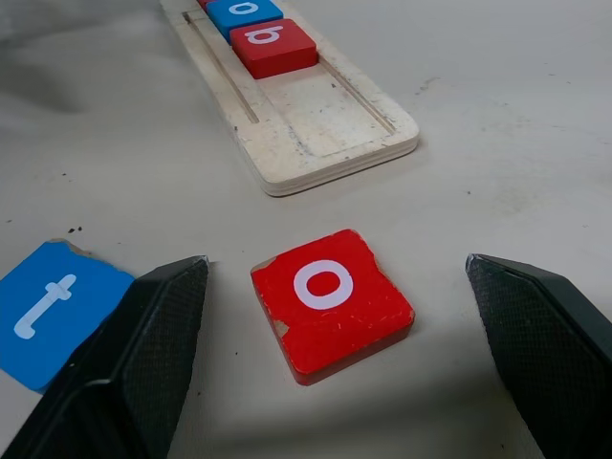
[request] Could you figure out which of pixel (210,74) and pixel (520,337) is farther away?
[reply] Pixel (210,74) is the farther one.
[request] Give me the range from the camera to pixel (496,263).
[reply] I'd say 8.5 cm.
[request] Could you work out the distance between pixel (520,337) and pixel (210,74)?
[reply] Around 15.1 cm, point to point.
[request] Measure how far pixel (396,351) and pixel (382,194) are from each other.
[reply] About 5.1 cm.
[request] What is the distance between the camera and pixel (162,268)?
[reply] Close to 8.7 cm.
[request] Tell me the distance from the viewpoint to pixel (382,194).
[reply] Its depth is about 12.2 cm.
[request] Let me know the depth of pixel (396,351).
[reply] Pixel (396,351) sits about 9.1 cm away.
